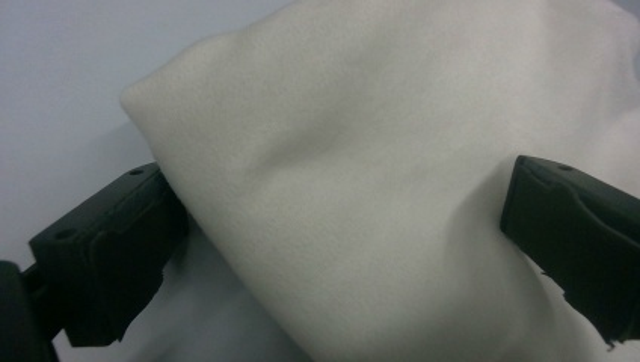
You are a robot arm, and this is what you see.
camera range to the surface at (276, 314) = 0.076 meters.
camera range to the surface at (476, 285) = 0.086 meters.
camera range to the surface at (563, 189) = 0.073 meters.
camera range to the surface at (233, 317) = 0.088 meters.
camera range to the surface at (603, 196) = 0.067 meters.
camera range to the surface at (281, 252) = 0.077 meters.
